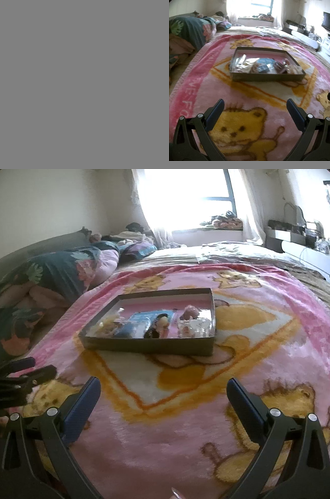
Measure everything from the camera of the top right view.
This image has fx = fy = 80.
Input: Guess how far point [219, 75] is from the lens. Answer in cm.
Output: 28.2
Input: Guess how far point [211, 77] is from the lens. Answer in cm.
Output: 26.9
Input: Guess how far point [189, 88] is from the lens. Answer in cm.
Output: 22.2
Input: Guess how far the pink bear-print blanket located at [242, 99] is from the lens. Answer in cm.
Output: 21.0
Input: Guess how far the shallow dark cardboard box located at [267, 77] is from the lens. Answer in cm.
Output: 24.9
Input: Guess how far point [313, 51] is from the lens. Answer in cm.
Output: 67.3
